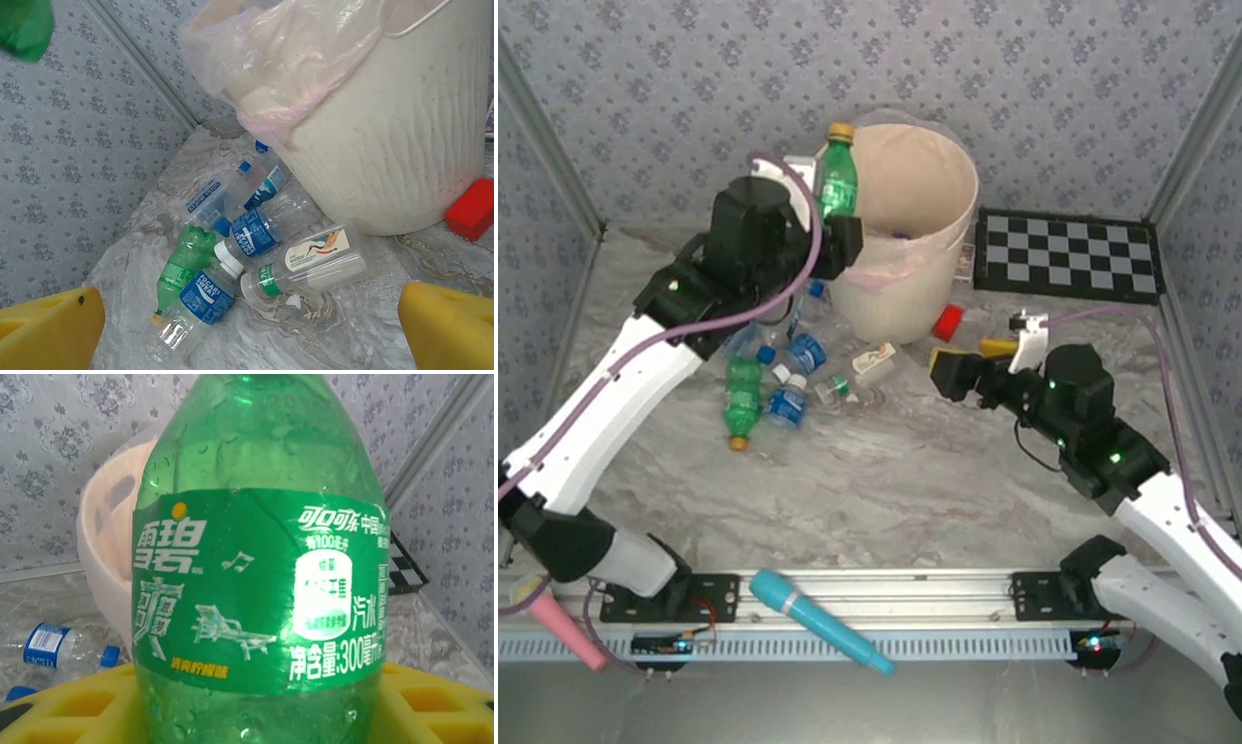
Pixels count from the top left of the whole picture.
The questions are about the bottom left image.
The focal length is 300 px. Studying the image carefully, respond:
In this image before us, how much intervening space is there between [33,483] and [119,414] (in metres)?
0.16

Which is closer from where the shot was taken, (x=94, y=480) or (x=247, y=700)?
(x=247, y=700)

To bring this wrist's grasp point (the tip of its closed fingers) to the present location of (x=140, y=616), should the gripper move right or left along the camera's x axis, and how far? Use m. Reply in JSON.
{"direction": "left", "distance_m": 0.025}

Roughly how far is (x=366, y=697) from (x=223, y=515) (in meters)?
0.05

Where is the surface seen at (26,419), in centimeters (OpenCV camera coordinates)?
(-27.9, -17.4, 37.4)

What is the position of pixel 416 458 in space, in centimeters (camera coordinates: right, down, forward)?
(39.3, -23.9, 70.9)

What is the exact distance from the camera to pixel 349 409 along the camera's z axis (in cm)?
55.0

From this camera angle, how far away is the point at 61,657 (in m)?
0.40

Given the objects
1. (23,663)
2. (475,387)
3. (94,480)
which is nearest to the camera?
(94,480)

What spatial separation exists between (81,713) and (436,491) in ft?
2.68

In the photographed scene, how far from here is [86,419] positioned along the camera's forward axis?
399 millimetres

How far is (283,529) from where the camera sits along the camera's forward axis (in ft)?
0.18

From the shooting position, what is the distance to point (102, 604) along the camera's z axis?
23.9 centimetres

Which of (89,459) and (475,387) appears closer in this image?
(89,459)

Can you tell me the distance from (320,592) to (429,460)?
2.609 feet

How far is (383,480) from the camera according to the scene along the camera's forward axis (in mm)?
757

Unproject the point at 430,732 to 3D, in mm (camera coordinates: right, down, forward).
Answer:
(31, 30, 52)

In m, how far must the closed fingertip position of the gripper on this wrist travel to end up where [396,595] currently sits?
0.68

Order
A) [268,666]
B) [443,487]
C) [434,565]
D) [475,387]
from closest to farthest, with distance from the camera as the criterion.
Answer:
[268,666] → [475,387] → [443,487] → [434,565]

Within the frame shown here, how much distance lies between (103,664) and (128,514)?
224 millimetres

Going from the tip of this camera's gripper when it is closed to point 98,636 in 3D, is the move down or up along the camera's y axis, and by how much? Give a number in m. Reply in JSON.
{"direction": "down", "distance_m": 0.083}

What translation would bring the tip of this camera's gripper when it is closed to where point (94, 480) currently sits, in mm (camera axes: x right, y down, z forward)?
(-142, -106, 177)

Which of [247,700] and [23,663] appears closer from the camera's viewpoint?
[247,700]

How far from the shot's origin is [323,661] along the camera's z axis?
0.06 metres

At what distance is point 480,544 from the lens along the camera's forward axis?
63.7 centimetres

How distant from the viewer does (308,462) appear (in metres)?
0.06
